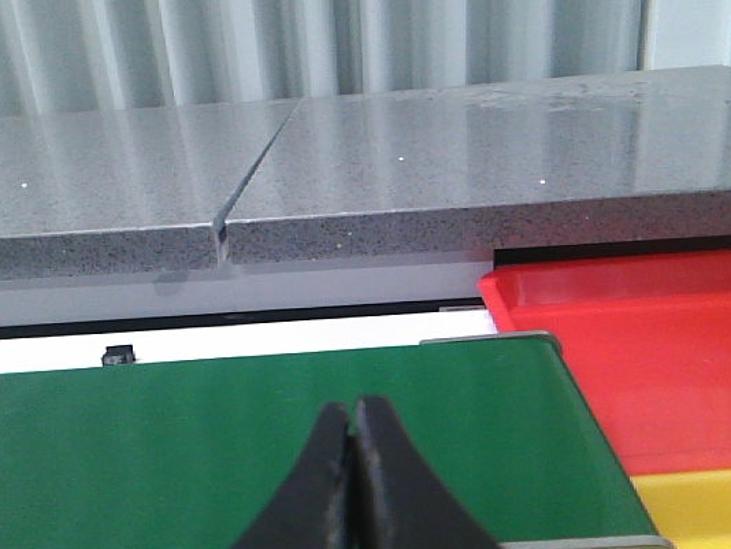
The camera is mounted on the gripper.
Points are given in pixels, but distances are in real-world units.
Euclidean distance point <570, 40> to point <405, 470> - 1158 mm
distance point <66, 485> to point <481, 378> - 204 mm
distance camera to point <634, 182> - 552 mm
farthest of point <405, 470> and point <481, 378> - Point <481, 378>
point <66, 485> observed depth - 299 mm
